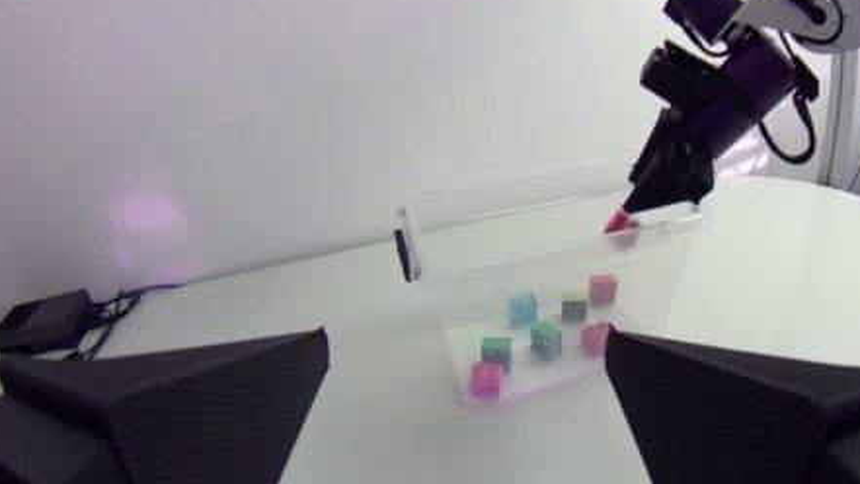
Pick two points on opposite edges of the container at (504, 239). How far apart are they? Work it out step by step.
Actual size ≈ 23.5 cm
Opposite edges: (542, 171), (578, 374)
Size in the image = √((578 − 542)² + (374 − 171)²) = 206 px
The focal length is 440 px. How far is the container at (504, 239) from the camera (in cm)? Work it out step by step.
Depth = focal length × actual size / size in the image = 440 × 23.5 / 206 = 50.2 cm
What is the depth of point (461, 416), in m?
0.41
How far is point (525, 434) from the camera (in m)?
0.39
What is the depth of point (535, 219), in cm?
52.1
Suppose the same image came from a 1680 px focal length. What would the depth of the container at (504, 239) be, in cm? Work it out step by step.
Depth = focal length × actual size / size in the image = 1680 × 23.5 / 206 = 191.7 cm
